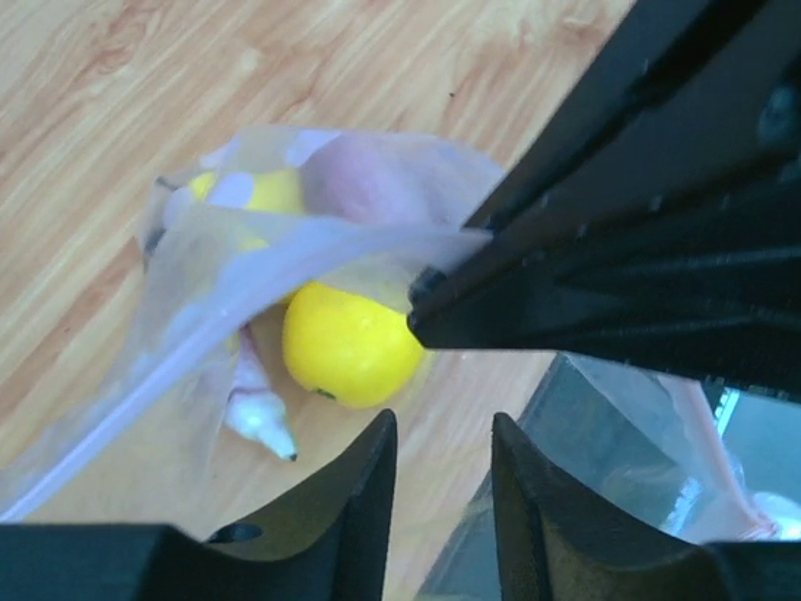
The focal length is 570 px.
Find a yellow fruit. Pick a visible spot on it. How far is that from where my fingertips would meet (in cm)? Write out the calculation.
Where the fingertips would meet: at (443, 432), depth ≈ 14.9 cm
Yellow fruit: at (352, 350), depth ≈ 29.9 cm
Forward = object depth - fingertip depth = 29.9 - 14.9 = 15.0 cm
Right of the fingertips ≈ -4.9 cm
Down from the fingertips ≈ -2.2 cm
Distance = sqrt(forward^2 + right^2 + down^2) = sqrt(15.0^2 + (-4.9)^2 + (-2.2)^2) = 15.9 cm
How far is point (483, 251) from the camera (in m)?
0.09
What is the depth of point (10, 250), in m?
0.34
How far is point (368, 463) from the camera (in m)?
0.11
